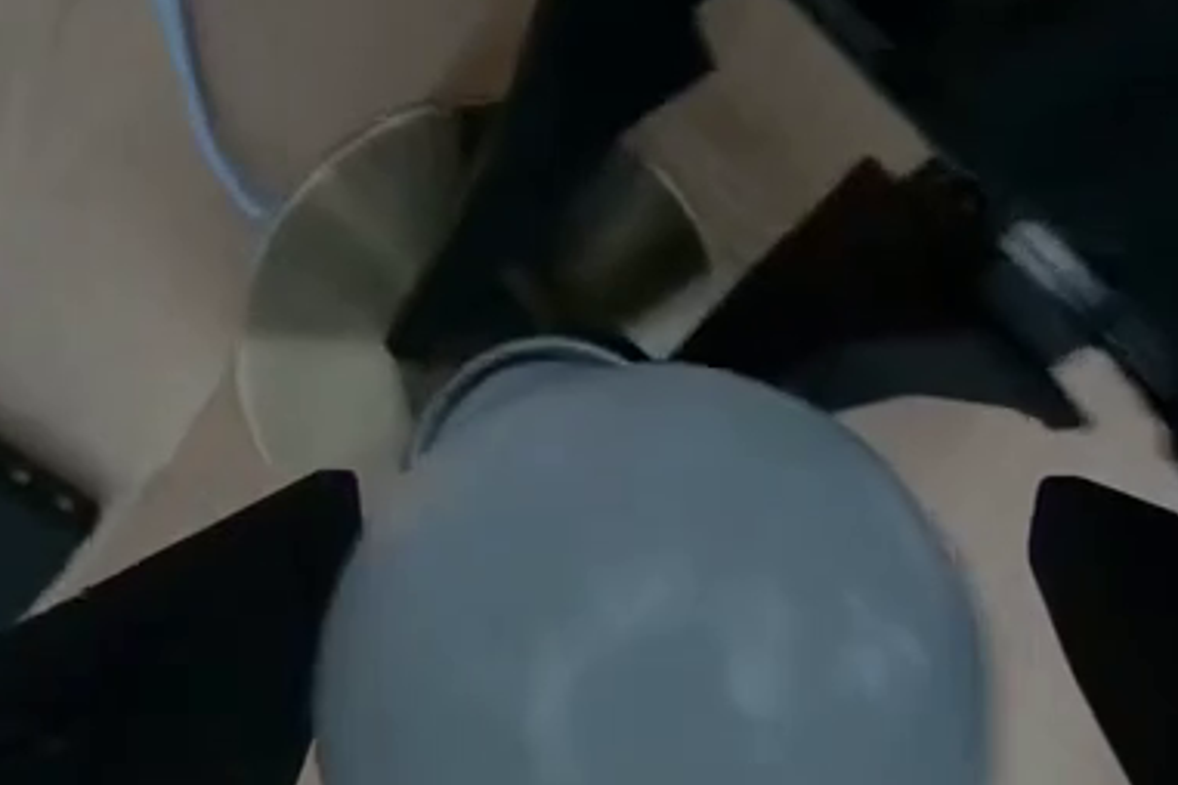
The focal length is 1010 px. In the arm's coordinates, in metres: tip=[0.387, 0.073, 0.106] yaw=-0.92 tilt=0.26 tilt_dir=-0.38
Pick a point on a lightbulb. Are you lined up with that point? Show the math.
Lightbulb: at (647, 610)
Going straight down, the gripper lands at: (686, 509)
Error right in the image ≈ -0.014 m
Error up in the image ≈ 0.007 m (measured in the arm's xy plane; from this camera angle, the point appears below the landing spot)
Image right, in the arm's axes = (cos(yaw), sin(yaw)) = (cos(-0.92), sin(-0.92)) = (0.606, -0.796)
Image up, in the arm's axes = (-sin(yaw), cos(yaw)) = (0.796, 0.606)
Move = error right × image right + error up × image up = -0.014 × (0.606, -0.796) + 0.007 × (0.796, 0.606) = (-0.003, 0.015) m
Target = tip + move = (0.387, 0.073) + (-0.003, 0.015) = (0.384, 0.088) m
Distance to move = √((-0.003)² + 0.015²) = 0.015 m
Lined up (within 0.02 m)? 0.015 < 0.02, so yes
